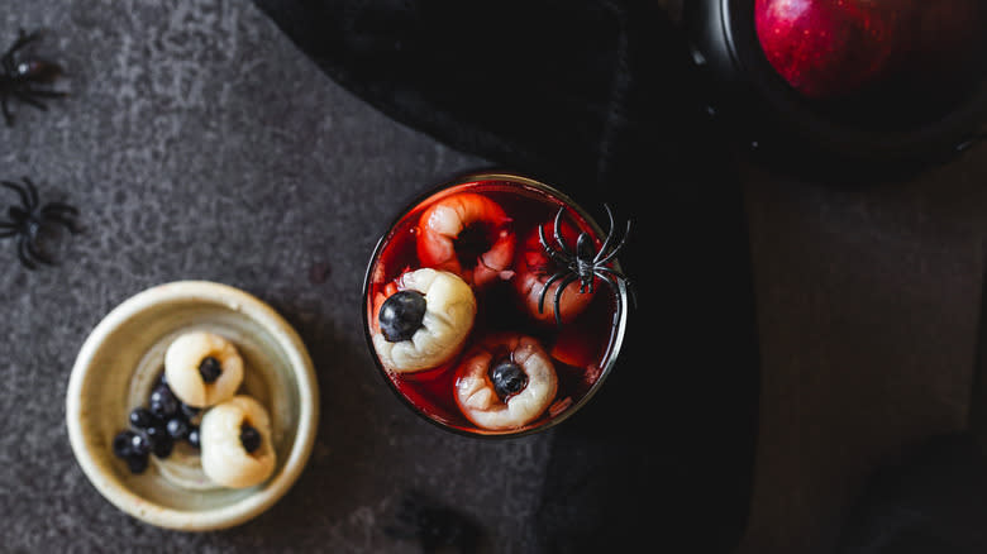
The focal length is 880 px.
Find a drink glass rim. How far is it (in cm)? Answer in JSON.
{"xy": [568, 204], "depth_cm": 25.8}
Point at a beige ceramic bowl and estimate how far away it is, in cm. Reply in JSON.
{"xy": [134, 375], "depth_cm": 38.6}
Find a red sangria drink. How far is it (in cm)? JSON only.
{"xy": [495, 305], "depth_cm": 26.0}
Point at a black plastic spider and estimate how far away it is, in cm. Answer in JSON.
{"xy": [582, 262], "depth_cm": 24.6}
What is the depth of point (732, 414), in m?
0.354
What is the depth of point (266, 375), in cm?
38.7
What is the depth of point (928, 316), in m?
0.395
